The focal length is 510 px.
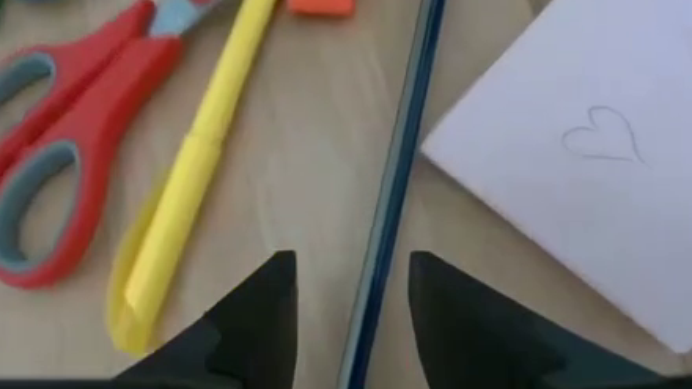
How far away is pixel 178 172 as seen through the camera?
0.473 ft

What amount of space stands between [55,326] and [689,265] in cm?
16.7

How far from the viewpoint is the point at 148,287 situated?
137 millimetres

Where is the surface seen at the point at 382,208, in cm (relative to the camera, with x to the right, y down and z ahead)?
(1.0, 0.4, 14.0)

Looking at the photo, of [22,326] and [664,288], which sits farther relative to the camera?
[22,326]

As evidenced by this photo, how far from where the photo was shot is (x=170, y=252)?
0.460ft

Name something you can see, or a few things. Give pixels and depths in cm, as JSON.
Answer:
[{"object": "dark pencil", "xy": [400, 183], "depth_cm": 14.1}, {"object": "red scissors", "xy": [40, 159], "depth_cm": 15.1}, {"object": "yellow pen", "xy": [187, 183], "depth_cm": 14.3}]

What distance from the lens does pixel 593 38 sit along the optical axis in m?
0.136

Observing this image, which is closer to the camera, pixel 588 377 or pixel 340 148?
pixel 588 377

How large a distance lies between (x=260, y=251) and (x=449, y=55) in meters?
0.080

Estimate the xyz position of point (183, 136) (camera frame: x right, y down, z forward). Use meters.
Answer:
(-0.051, -0.018, 0.156)

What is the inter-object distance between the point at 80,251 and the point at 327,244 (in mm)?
73

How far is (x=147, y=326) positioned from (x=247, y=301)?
0.240 feet

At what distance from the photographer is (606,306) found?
0.432 feet

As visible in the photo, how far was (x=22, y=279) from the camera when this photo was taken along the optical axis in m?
0.141

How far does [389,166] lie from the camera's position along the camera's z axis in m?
0.143

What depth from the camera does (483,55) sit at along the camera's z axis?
0.497ft

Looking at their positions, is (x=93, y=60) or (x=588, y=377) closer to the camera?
(x=588, y=377)
